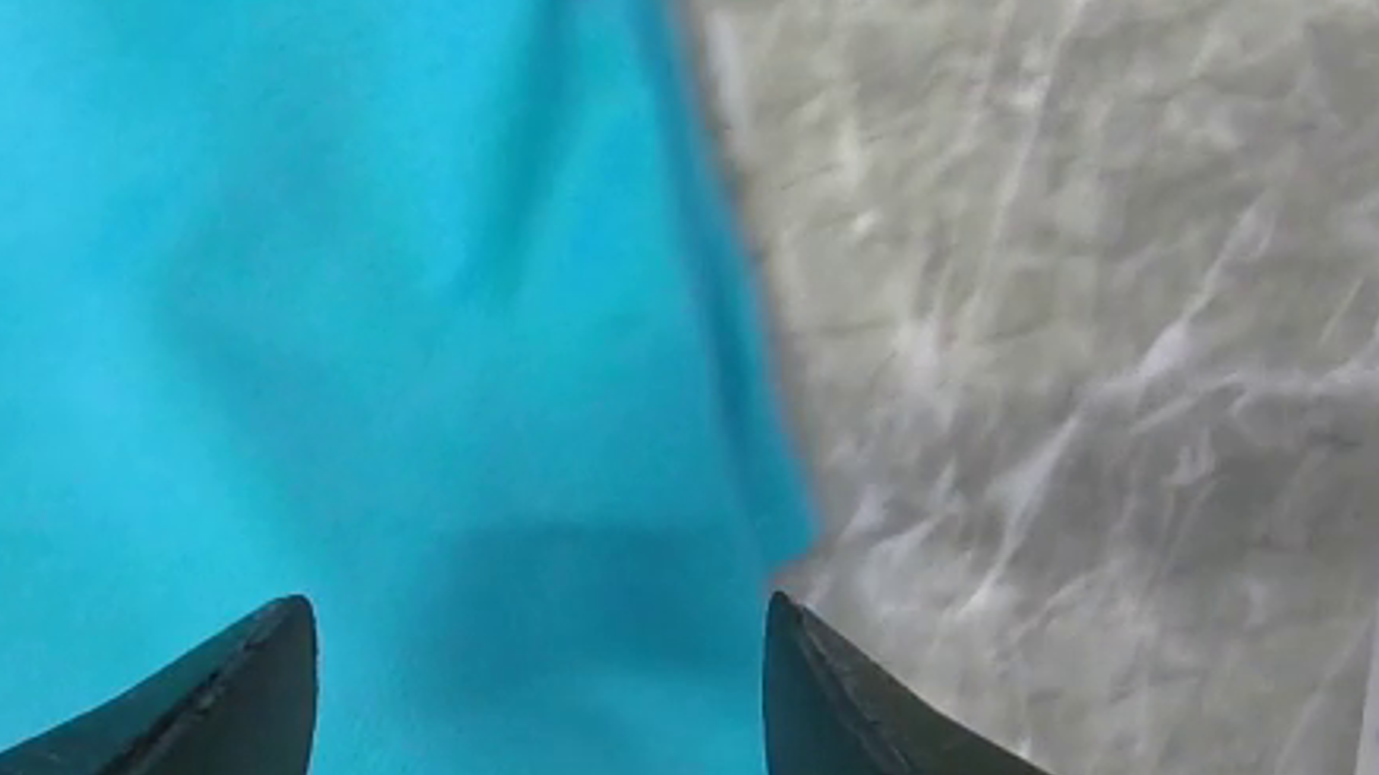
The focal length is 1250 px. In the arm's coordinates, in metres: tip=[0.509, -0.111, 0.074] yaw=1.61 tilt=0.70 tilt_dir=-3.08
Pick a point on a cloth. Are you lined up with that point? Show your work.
Cloth: pixel (197, 96)
Spot straight below the gripper: (547, 562)
Error right in the image ≈ -0.048 m
Error up in the image ≈ 0.066 m
Image right, in the arm's axes = (cos(yaw), sin(yaw)) = (cos(1.61), sin(1.61)) = (-0.039, 0.999)
Image up, in the arm's axes = (-sin(yaw), cos(yaw)) = (-0.999, -0.039)
Move = error right · image right + error up · image up = -0.048 · (-0.039, 0.999) + 0.066 · (-0.999, -0.039) = (-0.064, -0.051) m
Goal = tip + move = (0.509, -0.111) + (-0.064, -0.051) = (0.445, -0.162) m
Distance to move = √((-0.064)² + (-0.051)²) = 0.082 m
Lined up (within 0.02 m)? 0.082 ≥ 0.02, so no
